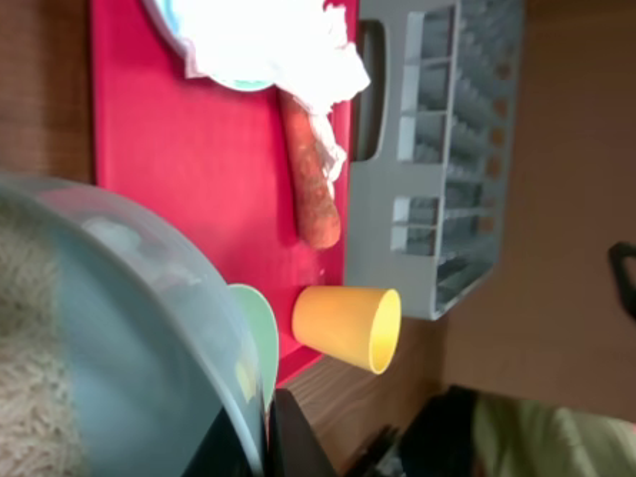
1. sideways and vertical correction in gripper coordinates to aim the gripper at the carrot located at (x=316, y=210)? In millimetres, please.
Aligning the claw with the carrot located at (x=316, y=210) in the tool frame takes 43 millimetres to the right and 73 millimetres down.
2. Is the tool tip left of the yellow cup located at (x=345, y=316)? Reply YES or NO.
YES
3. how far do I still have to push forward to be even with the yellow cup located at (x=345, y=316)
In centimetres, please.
It's 25.2 centimetres.
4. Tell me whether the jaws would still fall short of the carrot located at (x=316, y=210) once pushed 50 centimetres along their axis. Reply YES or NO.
NO
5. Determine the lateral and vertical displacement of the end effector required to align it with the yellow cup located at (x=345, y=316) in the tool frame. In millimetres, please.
Move the gripper 67 millimetres to the right and 150 millimetres down.
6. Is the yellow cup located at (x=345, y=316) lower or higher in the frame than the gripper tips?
In the frame, the yellow cup located at (x=345, y=316) appears higher than the gripper tips.
